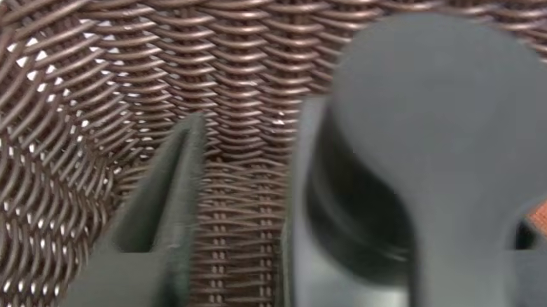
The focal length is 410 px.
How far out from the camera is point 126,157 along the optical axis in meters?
0.204

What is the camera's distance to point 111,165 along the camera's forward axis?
0.654 feet

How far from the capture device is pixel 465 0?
14.5cm

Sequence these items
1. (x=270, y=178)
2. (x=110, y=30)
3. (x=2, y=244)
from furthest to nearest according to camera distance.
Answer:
(x=270, y=178)
(x=110, y=30)
(x=2, y=244)

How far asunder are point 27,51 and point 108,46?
0.028 metres

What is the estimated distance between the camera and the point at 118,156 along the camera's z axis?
20.0 centimetres

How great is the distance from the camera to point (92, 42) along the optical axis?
0.156 metres

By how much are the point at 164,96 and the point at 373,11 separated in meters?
0.095

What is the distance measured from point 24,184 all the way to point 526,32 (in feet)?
0.642

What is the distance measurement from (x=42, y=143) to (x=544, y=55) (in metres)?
0.202

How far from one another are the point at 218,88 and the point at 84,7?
0.198ft

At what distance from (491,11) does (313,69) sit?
69 mm

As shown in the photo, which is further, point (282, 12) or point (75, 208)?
point (75, 208)

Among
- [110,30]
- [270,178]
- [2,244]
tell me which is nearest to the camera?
[2,244]

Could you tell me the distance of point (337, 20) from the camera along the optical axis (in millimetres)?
151

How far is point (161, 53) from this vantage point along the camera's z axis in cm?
16.4

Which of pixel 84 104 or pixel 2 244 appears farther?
pixel 84 104

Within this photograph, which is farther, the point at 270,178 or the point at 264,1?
the point at 270,178

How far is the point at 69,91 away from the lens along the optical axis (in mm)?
163

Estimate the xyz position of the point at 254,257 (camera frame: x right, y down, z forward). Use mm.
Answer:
(-9, 48, 192)

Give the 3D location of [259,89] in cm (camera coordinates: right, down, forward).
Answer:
(-0.6, -2.8, 17.9)

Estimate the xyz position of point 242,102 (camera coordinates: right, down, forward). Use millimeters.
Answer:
(-14, -23, 185)

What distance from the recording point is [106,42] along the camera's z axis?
6.19 inches
